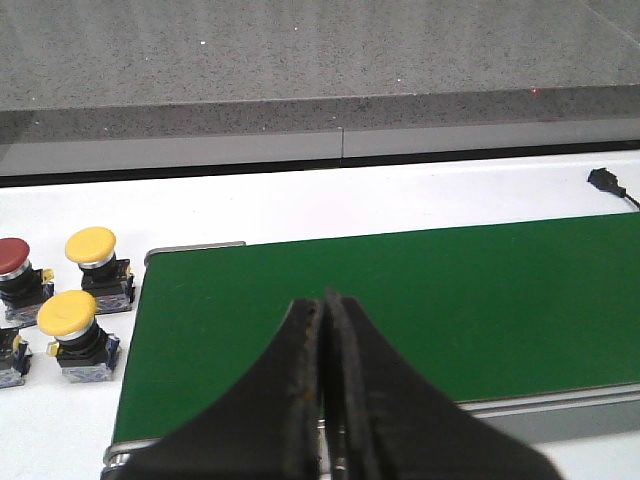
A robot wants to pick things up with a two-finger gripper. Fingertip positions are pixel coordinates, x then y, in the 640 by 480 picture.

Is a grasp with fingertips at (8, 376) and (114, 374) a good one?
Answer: No

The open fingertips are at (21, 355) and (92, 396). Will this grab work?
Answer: No

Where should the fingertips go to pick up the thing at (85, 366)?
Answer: [[36, 356], [118, 311]]

